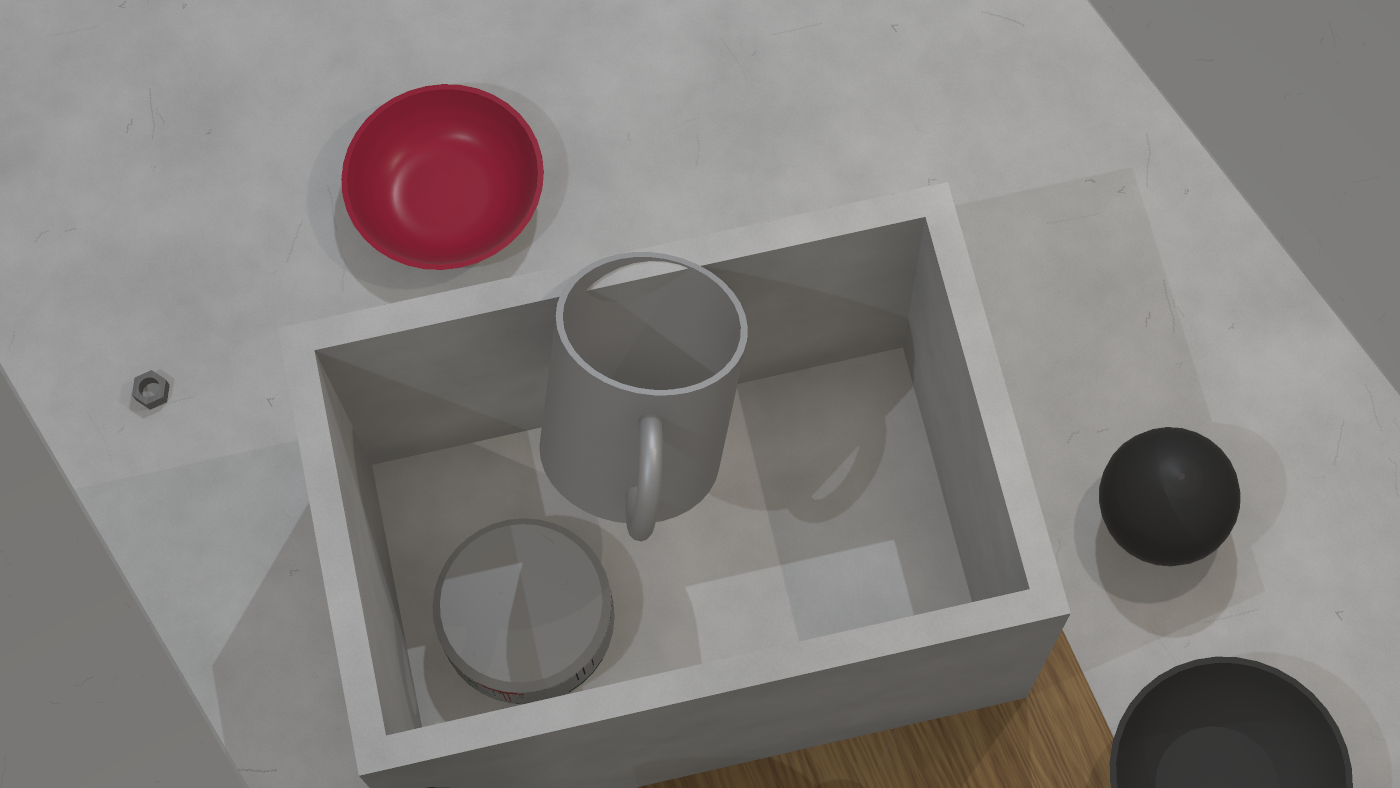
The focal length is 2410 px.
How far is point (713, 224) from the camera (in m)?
1.242
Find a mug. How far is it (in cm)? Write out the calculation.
Position in the image: (631, 427)
Edge pixels: (548, 374), (730, 414)
Span in pixels = √((730 − 548)² + (414 − 374)²) = 186 px
Physical span ≈ 8.0 cm
Distance = focal length × physical span ÷ span in pixels = 2410 × 8.0 ÷ 186 = 103.7 cm
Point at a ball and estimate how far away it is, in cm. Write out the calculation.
Position in the image: (1169, 496)
Edge pixels: (1099, 496), (1239, 496)
Span in pixels = 1239 − 1099 = 140 px
Physical span ≈ 6.5 cm
Distance = focal length × physical span ÷ span in pixels = 2410 × 6.5 ÷ 140 = 111.9 cm
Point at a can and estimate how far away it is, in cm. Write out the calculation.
Position in the image: (523, 610)
Edge pixels: (436, 630), (610, 590)
Span in pixels = √((610 − 436)² + (630 − 590)²) = 179 px
Physical span ≈ 8.4 cm
Distance = focal length × physical span ÷ span in pixels = 2410 × 8.4 ÷ 179 = 113.1 cm
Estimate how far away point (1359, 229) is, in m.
2.195
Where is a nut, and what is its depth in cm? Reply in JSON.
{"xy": [146, 380], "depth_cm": 121.5}
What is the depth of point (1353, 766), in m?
1.145
